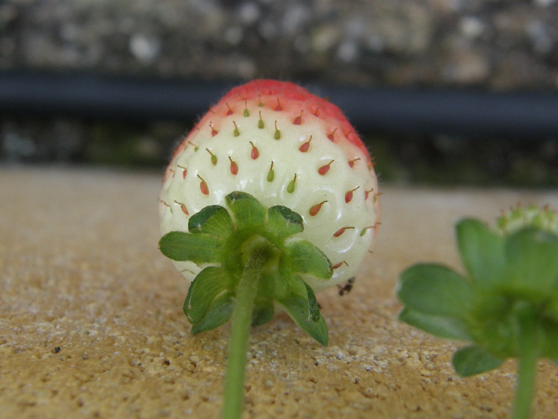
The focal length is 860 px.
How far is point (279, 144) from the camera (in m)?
0.09
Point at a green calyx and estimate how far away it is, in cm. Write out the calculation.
Pixel: (237, 251)
Endpoints: (167, 233), (313, 291)
Size in the image = sqrt((313 - 167)^2 + (291 - 233)^2) = 157 px
Real size: about 1.6 cm
Depth = focal length * real size / size in the image = 860 * 1.6 / 157 = 8.8 cm
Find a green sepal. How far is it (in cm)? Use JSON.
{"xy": [435, 324], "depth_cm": 8.1}
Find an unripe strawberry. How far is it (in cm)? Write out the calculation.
Pixel: (280, 170)
Endpoints: (185, 139), (377, 206)
Size in the image = sqrt((377 - 185)^2 + (206 - 139)^2) = 203 px
Real size: about 2.3 cm
Depth = focal length * real size / size in the image = 860 * 2.3 / 203 = 9.7 cm
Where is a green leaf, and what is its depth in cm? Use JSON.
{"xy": [435, 291], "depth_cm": 7.8}
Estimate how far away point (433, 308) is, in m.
0.08
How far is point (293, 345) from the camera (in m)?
0.10
